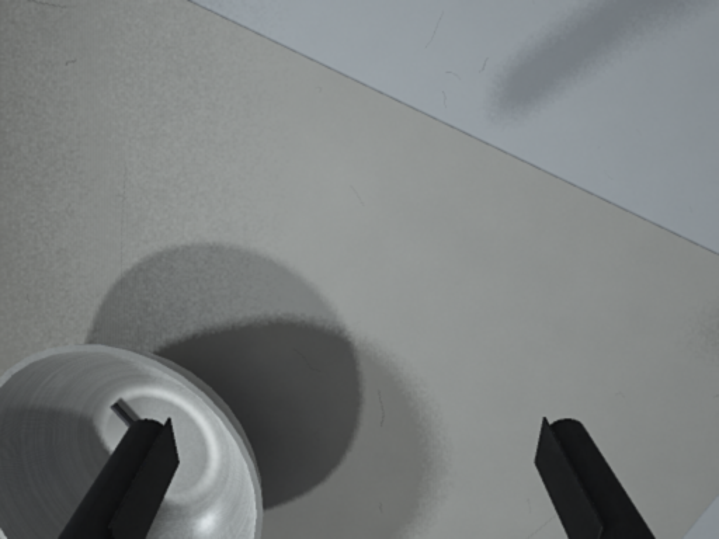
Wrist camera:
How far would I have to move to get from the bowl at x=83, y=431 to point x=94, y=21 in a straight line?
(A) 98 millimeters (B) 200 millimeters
B
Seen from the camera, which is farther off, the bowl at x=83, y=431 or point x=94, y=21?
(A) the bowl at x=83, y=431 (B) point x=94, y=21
A
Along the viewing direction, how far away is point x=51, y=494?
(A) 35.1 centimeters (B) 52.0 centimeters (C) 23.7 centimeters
C
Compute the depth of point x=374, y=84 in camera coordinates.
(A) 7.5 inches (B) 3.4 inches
A
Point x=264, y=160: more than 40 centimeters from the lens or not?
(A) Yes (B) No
B
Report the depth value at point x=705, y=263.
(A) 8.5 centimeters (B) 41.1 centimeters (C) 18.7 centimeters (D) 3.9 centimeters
C
